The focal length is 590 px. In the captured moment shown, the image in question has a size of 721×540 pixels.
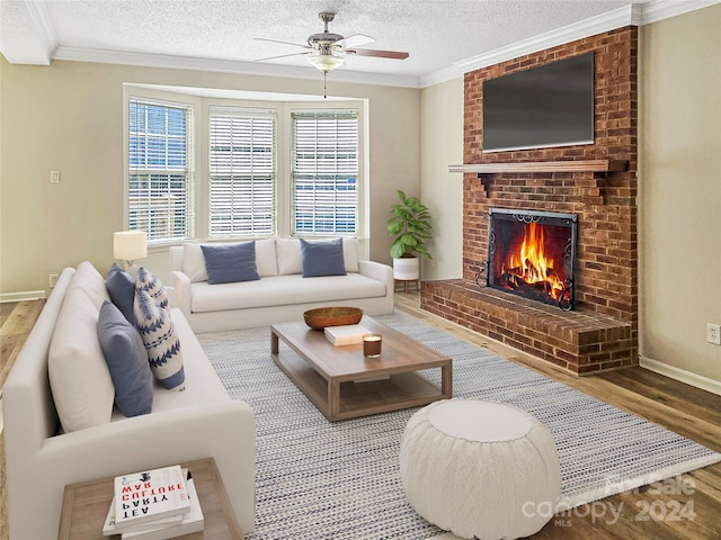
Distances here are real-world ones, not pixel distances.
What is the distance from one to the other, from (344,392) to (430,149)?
426 centimetres

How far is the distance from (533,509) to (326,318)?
2.17m

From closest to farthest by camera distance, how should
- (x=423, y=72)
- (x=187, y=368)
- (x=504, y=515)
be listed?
1. (x=504, y=515)
2. (x=187, y=368)
3. (x=423, y=72)

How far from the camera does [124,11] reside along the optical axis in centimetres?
439

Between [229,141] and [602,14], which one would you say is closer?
[602,14]

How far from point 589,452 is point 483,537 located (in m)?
1.03

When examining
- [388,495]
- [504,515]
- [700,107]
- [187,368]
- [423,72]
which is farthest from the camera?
[423,72]

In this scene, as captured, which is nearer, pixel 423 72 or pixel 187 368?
pixel 187 368

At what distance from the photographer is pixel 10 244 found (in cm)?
578

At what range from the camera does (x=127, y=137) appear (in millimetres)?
6023

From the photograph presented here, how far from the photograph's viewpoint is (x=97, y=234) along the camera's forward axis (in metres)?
5.91

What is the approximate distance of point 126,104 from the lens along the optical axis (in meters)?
6.05

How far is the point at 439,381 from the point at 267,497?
1.68 meters

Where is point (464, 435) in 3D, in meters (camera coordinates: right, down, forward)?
(0.39, 0.61, 2.18)

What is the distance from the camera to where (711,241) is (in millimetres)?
3777

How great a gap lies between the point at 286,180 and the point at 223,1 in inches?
127

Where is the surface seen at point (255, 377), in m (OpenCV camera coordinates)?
(-0.72, 0.73, 4.00)

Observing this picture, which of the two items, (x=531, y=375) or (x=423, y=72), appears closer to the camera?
(x=531, y=375)

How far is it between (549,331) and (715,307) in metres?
1.08

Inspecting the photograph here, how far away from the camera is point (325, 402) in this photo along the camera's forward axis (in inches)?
133

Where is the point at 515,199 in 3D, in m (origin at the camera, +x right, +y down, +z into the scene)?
(1.45, -0.66, 5.51)

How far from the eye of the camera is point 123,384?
7.41 feet

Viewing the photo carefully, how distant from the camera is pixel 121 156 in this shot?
5941mm
